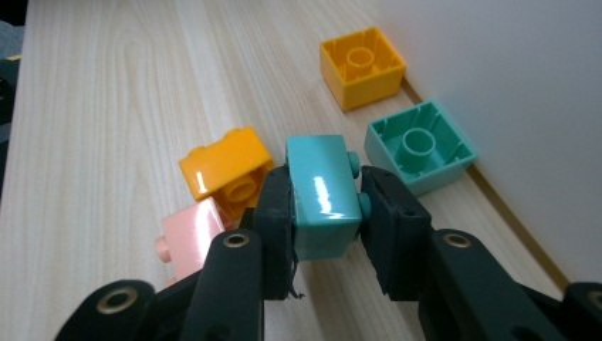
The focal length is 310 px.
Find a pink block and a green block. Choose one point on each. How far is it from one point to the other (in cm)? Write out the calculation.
Pink block: at (188, 237), depth ~ 10.2 cm
Green block: at (418, 145), depth ~ 13.1 cm
Difference across the image ~ 9.3 cm
Depth difference = 13.1 - 10.2 = 2.9 cm
Total distance = sqrt(difference across the image**2 + depth difference**2) = sqrt(9.3**2 + 2.9**2) = 9.7 cm
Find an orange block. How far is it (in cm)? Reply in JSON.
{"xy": [223, 174], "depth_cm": 11.4}
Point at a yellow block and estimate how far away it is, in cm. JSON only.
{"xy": [362, 66], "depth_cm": 14.8}
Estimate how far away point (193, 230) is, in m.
0.103
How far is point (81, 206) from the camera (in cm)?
14.5
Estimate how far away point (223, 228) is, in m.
0.104
